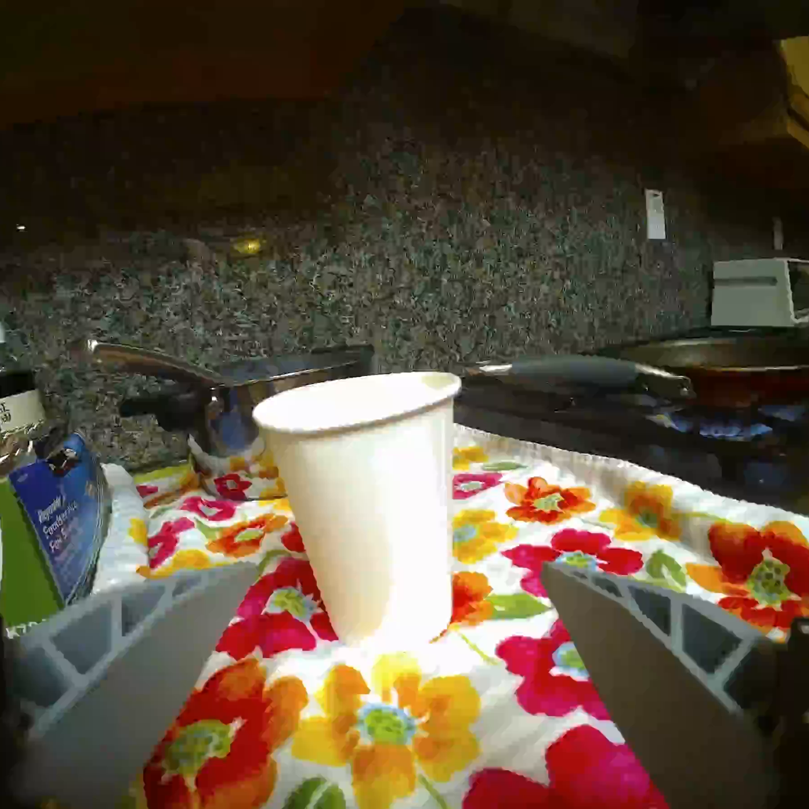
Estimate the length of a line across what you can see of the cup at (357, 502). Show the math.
Physical size ≈ 12.1 cm
Edge pixels: (357, 378), (357, 644)
Size in pixels = 644 − 378 = 266 px
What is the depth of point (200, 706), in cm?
16.4
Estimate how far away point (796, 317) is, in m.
0.920
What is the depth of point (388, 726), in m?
0.147
